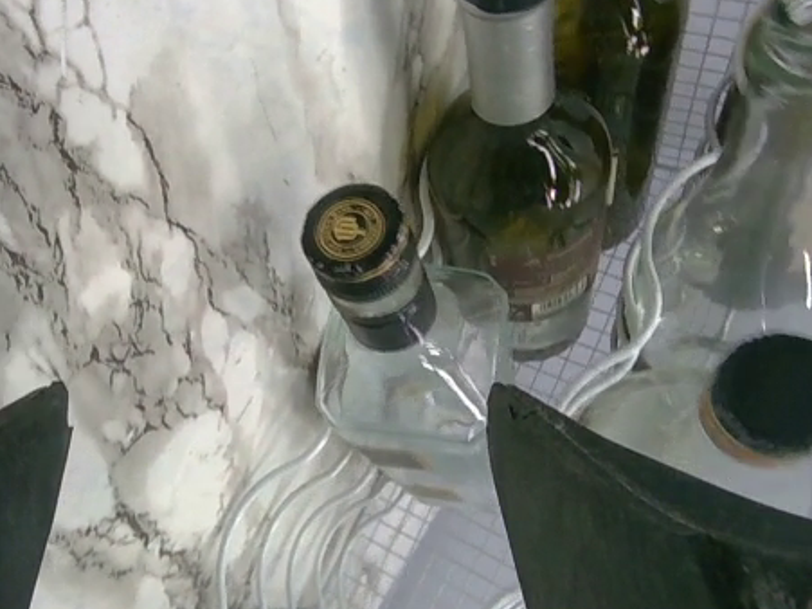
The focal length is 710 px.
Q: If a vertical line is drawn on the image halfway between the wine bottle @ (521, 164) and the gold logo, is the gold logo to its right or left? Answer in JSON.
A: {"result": "left"}
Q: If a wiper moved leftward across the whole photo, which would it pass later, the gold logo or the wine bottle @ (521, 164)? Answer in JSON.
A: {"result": "the gold logo"}
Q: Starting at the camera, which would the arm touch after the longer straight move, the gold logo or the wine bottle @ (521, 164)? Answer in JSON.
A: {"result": "the wine bottle"}
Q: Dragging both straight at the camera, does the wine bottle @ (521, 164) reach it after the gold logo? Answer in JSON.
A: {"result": "yes"}
